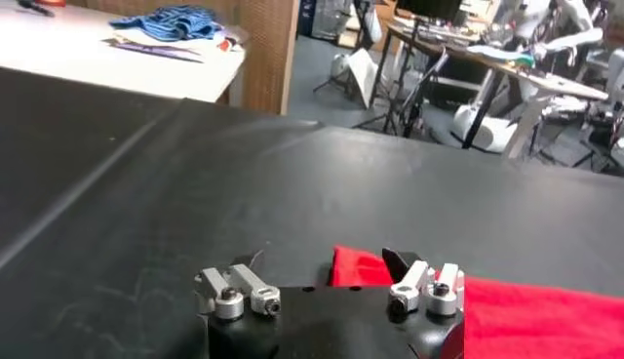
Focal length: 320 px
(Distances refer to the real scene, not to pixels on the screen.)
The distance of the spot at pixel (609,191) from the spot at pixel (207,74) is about 0.771 metres.
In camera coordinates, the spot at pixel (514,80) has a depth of 2.643 metres.
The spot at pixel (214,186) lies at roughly 0.345 metres from the camera.
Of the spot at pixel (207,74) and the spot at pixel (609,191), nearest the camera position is the spot at pixel (609,191).
